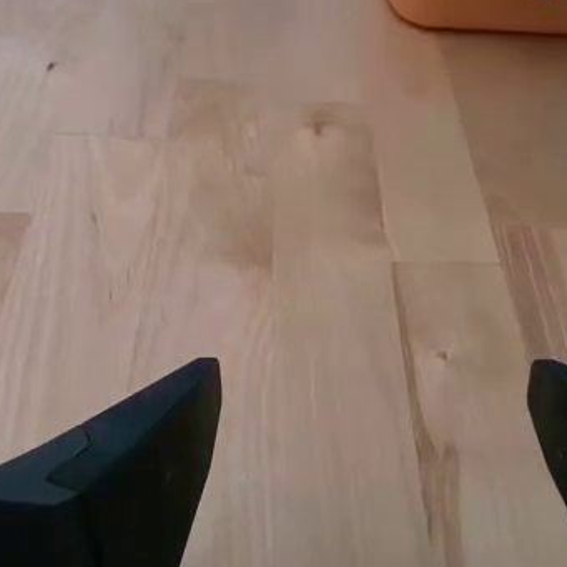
How far across, left or right, is the orange bin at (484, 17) from the jaws? right 0.081 m
Give the vertical distance between the gripper's pointing direction and the orange bin in the hand-mounted camera view. up 0.103 m
How far is it, along the gripper's heading, from the fingertips to the orange bin? 0.249 m
